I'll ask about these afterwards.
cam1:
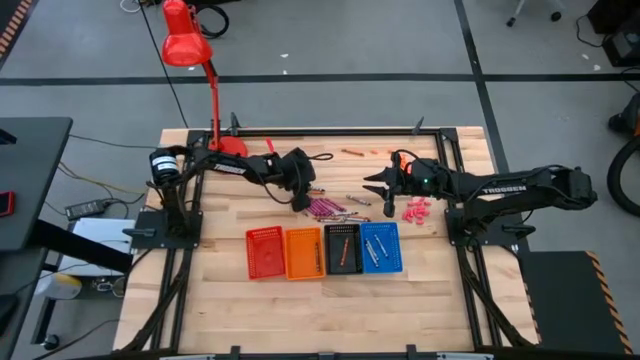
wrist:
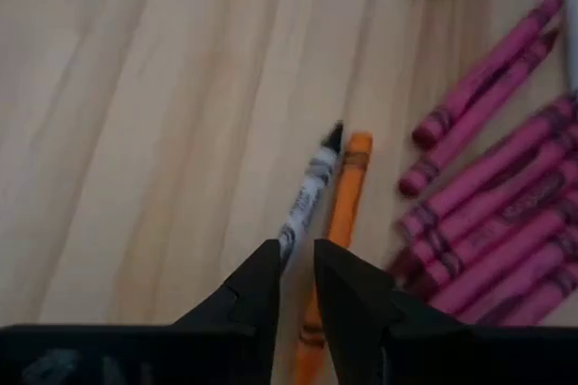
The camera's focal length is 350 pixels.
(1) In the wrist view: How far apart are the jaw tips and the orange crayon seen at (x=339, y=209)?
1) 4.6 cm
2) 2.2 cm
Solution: 2
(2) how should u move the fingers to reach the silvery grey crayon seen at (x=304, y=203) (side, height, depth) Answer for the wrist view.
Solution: Right 0.1 cm, then up 1.1 cm, then forward 1.6 cm.
